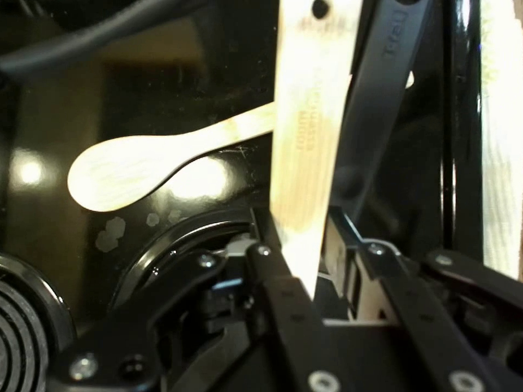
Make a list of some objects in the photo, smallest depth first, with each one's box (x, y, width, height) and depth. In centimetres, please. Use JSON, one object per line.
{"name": "electric stove burner", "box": [110, 207, 143, 101], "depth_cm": 32.9}
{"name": "wooden spoon", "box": [68, 103, 207, 109], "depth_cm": 33.7}

